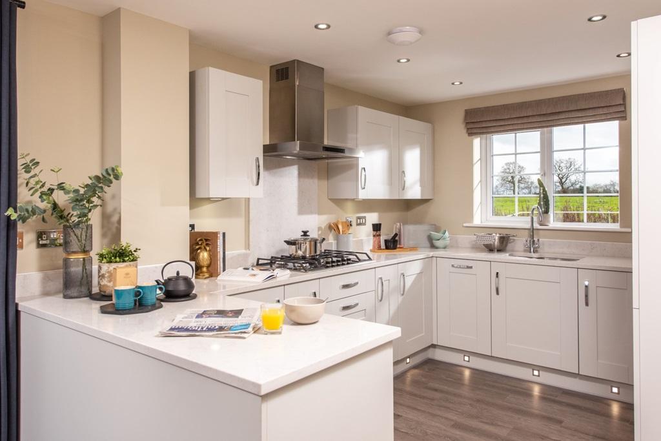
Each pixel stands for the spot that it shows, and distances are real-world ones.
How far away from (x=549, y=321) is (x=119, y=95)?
3334 millimetres

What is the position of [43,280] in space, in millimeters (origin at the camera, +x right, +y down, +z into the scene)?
(-1451, 303, 2387)

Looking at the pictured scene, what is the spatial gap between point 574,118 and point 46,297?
4.09 m

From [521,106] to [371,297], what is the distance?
7.58 ft

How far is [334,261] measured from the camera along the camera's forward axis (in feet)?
11.0

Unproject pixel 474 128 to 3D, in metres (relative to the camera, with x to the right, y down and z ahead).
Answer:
(1.41, -0.90, 4.62)

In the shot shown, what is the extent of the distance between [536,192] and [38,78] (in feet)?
13.1

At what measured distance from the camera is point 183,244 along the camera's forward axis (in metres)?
2.81

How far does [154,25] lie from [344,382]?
2.24m

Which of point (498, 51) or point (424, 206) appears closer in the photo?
point (498, 51)

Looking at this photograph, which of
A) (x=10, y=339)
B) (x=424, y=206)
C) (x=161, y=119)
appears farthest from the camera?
(x=424, y=206)

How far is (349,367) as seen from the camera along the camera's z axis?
151cm

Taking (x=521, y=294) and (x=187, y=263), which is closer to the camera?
(x=187, y=263)

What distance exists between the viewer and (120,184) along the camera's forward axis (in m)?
2.51

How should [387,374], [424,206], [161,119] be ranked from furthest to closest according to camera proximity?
1. [424,206]
2. [161,119]
3. [387,374]

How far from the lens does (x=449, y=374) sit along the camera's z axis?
12.7 feet

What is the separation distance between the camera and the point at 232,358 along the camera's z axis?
1379 mm

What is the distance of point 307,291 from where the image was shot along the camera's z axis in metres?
2.99

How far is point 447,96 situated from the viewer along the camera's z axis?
15.2 ft

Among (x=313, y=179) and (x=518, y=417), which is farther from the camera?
(x=313, y=179)

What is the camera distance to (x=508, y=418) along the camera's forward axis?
120 inches

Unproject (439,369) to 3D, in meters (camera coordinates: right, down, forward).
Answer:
(0.92, 1.26, 4.00)

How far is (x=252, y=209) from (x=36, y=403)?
1.78 m
